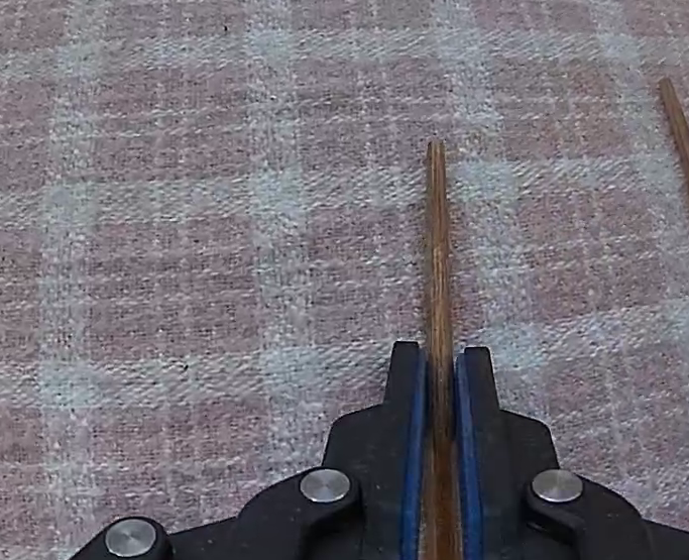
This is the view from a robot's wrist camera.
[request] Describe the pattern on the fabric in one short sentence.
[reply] The fabric has a pink and white checked pattern.
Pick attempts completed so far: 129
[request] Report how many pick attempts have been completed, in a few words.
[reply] 129 pick attempts
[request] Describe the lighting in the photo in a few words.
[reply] Soft, even lighting
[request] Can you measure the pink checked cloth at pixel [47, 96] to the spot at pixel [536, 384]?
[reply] My estimate is 13.3 centimetres.
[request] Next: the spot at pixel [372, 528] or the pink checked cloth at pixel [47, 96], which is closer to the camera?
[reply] The spot at pixel [372, 528] is nearer.
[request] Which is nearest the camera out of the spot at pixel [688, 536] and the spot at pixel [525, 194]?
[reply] I'd say the spot at pixel [688, 536].
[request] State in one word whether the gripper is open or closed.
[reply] Closed
